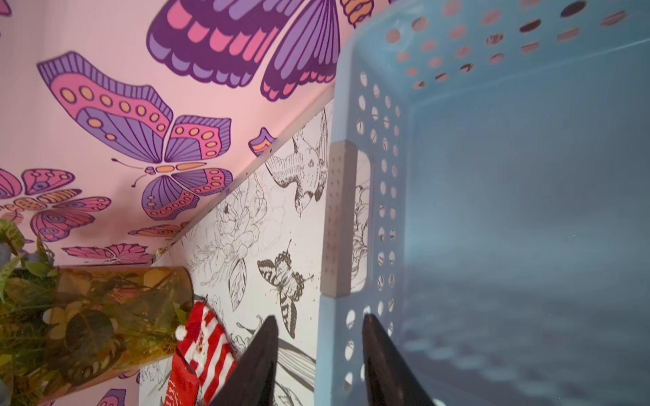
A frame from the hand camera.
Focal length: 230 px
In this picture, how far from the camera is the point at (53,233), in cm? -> 41.7 cm
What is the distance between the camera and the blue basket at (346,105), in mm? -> 132 mm
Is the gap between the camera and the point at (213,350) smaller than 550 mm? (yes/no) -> yes
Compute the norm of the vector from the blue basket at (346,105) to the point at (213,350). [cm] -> 34.7 cm
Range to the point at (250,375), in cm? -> 6.5 cm
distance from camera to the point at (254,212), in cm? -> 31.7 cm
